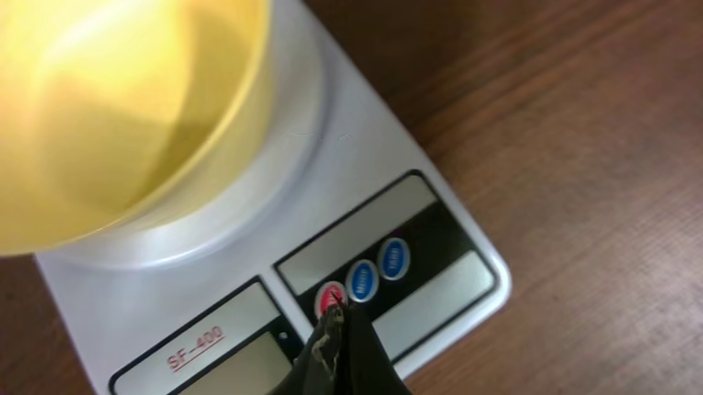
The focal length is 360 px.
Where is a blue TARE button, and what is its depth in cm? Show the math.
Pixel: (393, 257)
Edges: (394, 238), (394, 280)
Size in pixels = 280 − 238 = 42 px
True size ≈ 1.6 cm
Distance = focal length × true size ÷ size in pixels = 360 × 1.6 ÷ 42 = 13.7 cm
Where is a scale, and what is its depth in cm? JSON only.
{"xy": [191, 297], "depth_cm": 13.5}
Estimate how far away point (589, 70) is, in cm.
16.9
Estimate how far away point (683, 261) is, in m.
0.147
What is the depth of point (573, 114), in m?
0.165
